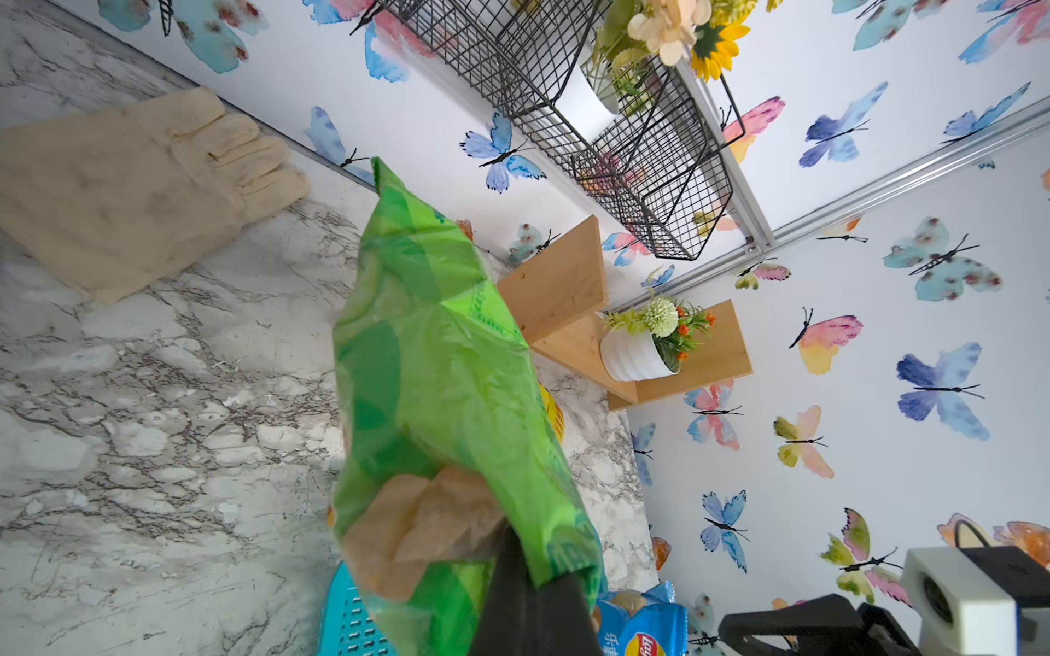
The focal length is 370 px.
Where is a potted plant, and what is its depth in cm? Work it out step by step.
Pixel: (651, 340)
Opposite edges: (652, 299), (664, 376)
Size in the image = √((664 − 652)² + (376 − 299)²) = 78 px
Physical size ≈ 13.6 cm
Depth = focal length × physical size / size in the image = 370 × 13.6 / 78 = 64.5 cm
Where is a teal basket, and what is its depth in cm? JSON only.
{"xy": [351, 636], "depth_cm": 32.3}
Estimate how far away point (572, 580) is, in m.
0.066
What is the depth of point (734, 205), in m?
0.720
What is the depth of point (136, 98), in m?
0.356
